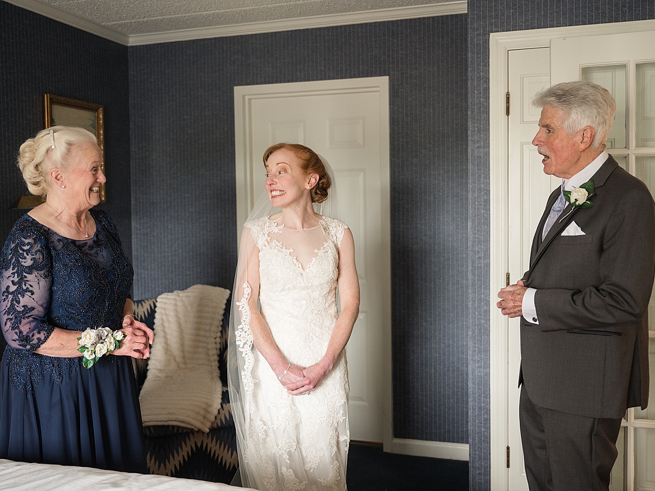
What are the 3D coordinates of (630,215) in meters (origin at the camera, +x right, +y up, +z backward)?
(0.90, 0.09, -1.70)

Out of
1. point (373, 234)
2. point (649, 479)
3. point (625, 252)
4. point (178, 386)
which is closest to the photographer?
point (625, 252)

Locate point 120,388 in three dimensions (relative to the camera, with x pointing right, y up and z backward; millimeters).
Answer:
(-722, -499, -1956)

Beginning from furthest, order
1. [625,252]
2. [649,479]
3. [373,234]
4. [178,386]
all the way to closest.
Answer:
[373,234] → [178,386] → [649,479] → [625,252]

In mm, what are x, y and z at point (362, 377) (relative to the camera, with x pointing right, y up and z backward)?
(227, -867, -3730)

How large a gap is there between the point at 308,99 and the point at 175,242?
4.53 feet

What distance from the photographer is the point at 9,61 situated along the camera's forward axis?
3.07 m

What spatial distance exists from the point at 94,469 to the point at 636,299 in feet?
5.27

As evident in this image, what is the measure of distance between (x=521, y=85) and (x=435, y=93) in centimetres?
102

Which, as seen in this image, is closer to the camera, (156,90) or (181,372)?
(181,372)

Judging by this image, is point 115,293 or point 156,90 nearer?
point 115,293

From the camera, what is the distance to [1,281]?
1.75m

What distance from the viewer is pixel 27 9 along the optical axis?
318 centimetres

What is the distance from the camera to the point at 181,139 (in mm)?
3974

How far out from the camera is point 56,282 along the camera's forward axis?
70.3 inches

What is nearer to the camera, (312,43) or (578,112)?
(578,112)

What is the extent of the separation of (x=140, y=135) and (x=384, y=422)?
2.62 metres

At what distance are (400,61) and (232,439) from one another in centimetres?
243

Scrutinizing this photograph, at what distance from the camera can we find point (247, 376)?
85.4 inches

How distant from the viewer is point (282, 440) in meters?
2.12

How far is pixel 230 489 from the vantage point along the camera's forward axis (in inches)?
55.1

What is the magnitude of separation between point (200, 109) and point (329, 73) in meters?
0.95

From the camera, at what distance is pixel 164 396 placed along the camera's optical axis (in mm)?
2942
